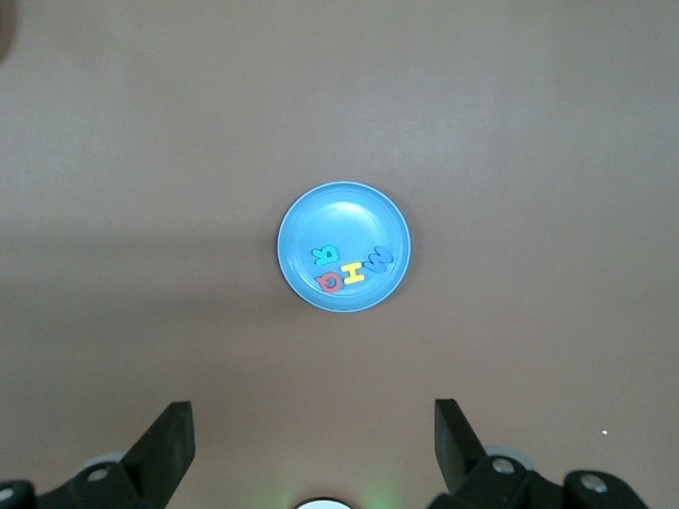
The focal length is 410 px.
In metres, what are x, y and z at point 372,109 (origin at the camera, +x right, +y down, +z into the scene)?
(0.046, -0.214, 0.598)

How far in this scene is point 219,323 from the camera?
2.166 feet

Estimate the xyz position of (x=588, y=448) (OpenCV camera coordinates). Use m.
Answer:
(0.422, 0.328, 0.695)

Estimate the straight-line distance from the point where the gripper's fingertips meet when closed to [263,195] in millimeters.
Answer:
494

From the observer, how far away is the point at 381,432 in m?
0.693

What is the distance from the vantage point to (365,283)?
63.4 centimetres

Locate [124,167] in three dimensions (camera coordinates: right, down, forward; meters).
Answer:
(-0.328, -0.135, 0.616)

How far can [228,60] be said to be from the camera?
58.7 cm

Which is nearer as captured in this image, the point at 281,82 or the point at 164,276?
the point at 281,82

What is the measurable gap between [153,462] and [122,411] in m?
0.688

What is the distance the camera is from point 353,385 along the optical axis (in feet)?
2.224

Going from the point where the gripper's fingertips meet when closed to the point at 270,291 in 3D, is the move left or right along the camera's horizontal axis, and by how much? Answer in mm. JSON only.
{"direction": "left", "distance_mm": 102}

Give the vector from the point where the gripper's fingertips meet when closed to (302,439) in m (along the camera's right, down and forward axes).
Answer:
(-0.055, 0.253, 0.533)

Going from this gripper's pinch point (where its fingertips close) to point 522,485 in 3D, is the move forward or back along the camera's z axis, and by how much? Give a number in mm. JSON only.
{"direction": "back", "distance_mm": 67}

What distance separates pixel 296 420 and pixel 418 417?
8.08 inches

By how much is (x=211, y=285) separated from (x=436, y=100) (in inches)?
17.42

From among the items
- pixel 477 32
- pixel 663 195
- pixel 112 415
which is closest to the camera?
pixel 477 32

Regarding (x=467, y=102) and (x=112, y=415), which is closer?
(x=467, y=102)

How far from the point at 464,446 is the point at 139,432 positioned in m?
0.739

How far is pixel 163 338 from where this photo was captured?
66.6 centimetres

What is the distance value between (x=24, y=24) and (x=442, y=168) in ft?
2.080

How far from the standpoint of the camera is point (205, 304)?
654 mm

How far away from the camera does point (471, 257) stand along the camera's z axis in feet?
2.088

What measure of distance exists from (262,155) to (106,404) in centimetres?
49.5

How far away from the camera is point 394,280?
0.623m

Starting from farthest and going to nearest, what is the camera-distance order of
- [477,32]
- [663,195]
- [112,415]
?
[112,415] > [663,195] > [477,32]
